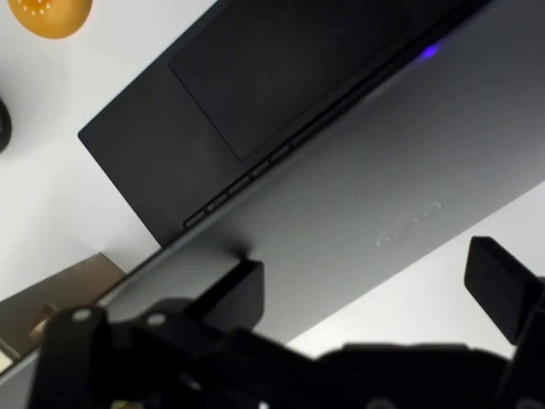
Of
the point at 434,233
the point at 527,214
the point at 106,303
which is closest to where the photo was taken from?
the point at 106,303

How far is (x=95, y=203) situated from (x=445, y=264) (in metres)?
0.284

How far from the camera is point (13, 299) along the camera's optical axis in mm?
262

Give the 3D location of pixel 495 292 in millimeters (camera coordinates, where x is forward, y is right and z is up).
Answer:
(138, 74, -29)

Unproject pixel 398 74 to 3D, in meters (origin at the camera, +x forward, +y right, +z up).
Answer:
(0.098, 0.030, 0.031)

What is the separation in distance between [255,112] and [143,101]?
0.290ft

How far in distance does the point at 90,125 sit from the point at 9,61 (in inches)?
3.47

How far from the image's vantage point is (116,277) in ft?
1.122

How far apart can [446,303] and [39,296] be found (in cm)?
28.9

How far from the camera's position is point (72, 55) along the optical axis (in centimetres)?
33.1

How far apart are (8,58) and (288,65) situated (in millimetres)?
232

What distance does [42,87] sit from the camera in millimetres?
340

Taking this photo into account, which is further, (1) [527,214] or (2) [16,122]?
(2) [16,122]

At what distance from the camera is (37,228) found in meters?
0.366

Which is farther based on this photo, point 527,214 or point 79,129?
point 79,129

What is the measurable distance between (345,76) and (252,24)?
0.248 ft

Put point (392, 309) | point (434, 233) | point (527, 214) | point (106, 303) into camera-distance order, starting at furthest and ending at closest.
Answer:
point (392, 309) > point (527, 214) > point (434, 233) > point (106, 303)

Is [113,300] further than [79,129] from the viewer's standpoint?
No

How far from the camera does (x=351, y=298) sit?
0.307 m

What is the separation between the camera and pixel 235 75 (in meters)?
0.302

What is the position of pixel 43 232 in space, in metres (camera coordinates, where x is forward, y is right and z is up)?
(0.365, -0.199, -0.025)

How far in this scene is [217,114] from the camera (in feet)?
1.013

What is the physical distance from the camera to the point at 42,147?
35.0 cm
